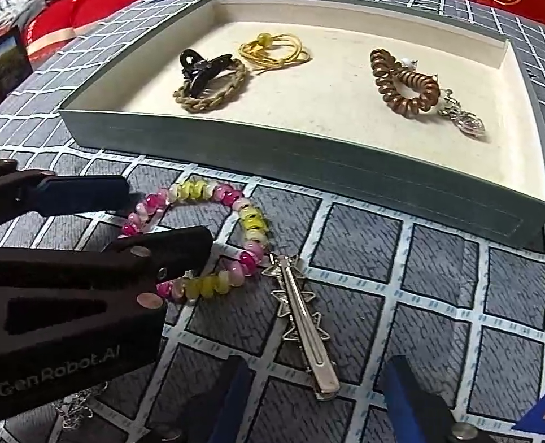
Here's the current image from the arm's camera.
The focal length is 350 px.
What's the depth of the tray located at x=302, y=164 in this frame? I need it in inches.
6.3 inches or so.
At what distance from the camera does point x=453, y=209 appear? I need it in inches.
5.6 inches or so.
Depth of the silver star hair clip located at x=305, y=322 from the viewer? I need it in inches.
About 5.0 inches from the camera.
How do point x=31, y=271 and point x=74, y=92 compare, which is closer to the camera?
It looks like point x=31, y=271 is nearer.
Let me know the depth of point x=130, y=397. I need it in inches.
Roughly 4.7 inches from the viewpoint.
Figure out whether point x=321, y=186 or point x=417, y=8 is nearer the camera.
Point x=321, y=186, I think.
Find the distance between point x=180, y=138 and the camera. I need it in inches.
Somewhere near 7.0 inches.
